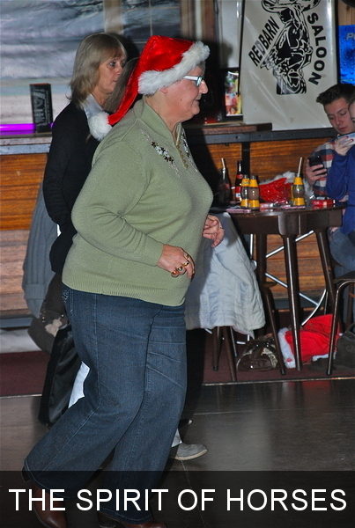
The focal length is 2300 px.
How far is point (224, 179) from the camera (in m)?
10.822
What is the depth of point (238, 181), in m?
11.026
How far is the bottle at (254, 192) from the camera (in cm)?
1078.0
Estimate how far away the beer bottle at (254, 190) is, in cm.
1078.0
